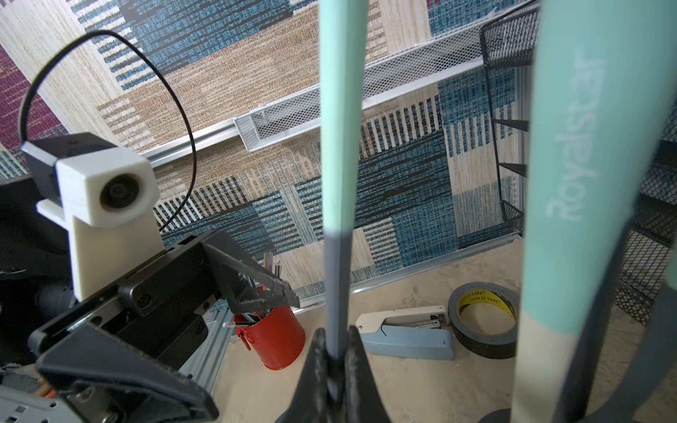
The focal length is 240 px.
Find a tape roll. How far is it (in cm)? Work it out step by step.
Location: (487, 345)
Edge pixels: (480, 355), (484, 282)
Size in pixels = sqrt((484 - 480)^2 + (355 - 282)^2) = 73 px
True size: about 10.7 cm
Distance = focal length * true size / size in pixels = 240 * 10.7 / 73 = 35.2 cm
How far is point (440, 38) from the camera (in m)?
0.369
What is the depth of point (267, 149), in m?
0.476
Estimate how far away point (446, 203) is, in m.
0.538
